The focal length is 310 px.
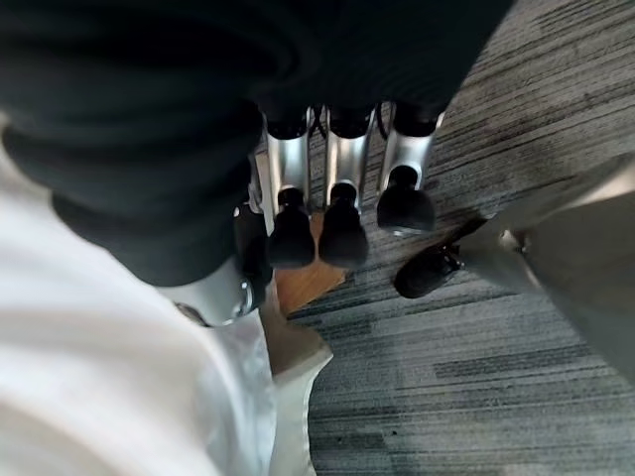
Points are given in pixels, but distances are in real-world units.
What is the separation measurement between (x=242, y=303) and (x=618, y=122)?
0.616m

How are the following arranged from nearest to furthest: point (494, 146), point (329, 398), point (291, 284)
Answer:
point (291, 284) → point (494, 146) → point (329, 398)

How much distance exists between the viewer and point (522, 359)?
50.4cm

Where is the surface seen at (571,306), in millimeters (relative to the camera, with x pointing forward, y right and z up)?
(200, 171, -34)

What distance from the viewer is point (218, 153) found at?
2.30 inches

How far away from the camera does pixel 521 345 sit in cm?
50.3

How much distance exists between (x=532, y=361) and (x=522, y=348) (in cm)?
2.5

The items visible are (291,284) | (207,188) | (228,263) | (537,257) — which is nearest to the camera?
(207,188)

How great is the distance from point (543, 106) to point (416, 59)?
552 millimetres

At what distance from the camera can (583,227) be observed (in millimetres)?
195

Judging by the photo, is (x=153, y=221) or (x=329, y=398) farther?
(x=329, y=398)

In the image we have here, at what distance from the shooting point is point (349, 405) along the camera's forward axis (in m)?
0.601

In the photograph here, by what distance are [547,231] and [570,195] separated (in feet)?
0.098

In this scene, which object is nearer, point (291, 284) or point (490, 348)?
point (291, 284)

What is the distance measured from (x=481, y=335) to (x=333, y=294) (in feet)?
0.840

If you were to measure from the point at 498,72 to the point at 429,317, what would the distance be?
404mm

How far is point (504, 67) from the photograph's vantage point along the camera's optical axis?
47.8cm

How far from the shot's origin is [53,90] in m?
0.043

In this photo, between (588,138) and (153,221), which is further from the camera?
(588,138)

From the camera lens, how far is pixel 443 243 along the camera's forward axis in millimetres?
517

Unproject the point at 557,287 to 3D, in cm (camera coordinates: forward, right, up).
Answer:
(20.9, 17.0, -2.2)

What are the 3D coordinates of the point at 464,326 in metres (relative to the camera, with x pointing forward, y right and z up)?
(0.528, 0.273, -0.123)

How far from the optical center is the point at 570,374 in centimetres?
48.5
